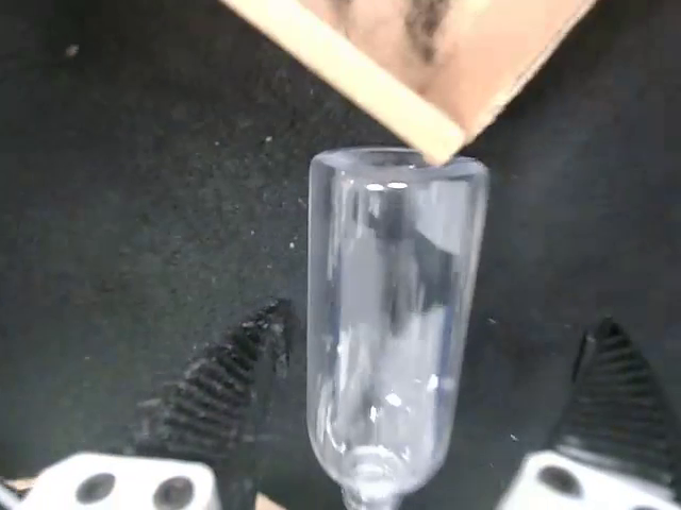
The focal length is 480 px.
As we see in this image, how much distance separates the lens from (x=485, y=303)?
0.15m

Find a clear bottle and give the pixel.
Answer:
(394, 340)

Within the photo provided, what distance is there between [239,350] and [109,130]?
0.236 feet

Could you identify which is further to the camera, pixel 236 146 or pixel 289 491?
pixel 289 491

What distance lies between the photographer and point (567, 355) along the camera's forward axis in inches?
6.28

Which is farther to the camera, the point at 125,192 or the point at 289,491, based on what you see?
the point at 289,491

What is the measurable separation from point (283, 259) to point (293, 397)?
0.05 metres

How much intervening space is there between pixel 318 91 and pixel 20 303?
111 millimetres

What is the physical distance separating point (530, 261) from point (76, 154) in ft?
0.44

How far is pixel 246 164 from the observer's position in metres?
0.13

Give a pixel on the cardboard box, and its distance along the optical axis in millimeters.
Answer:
(426,64), 124 millimeters

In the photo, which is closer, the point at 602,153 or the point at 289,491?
the point at 602,153

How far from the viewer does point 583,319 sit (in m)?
0.15

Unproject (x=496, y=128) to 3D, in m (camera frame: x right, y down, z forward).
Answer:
(0.045, -0.034, 0.133)

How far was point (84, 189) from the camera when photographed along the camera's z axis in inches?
5.37

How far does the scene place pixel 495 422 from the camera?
17.0cm

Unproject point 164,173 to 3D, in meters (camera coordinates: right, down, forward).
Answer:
(-0.047, -0.022, 0.135)

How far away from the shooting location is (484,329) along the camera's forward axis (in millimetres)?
156

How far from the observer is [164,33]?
122 millimetres
